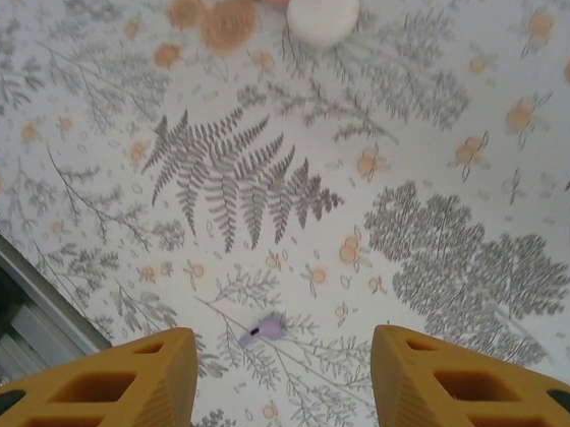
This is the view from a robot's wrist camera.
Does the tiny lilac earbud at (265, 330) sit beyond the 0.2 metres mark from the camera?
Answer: Yes.
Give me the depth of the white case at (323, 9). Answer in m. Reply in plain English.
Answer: That's 0.26 metres.
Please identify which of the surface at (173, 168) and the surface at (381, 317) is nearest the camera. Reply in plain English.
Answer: Pretty sure it's the surface at (381, 317).
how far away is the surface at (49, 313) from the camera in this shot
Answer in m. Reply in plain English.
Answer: Maybe 0.33 metres.
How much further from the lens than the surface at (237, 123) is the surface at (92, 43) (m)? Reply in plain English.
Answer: Approximately 0.05 metres.
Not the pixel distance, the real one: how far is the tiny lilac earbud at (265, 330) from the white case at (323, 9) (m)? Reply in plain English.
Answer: I get 0.22 metres.
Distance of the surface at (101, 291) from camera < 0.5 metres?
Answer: Yes.
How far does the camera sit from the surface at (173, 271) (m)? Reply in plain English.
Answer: I'd say 0.30 metres.
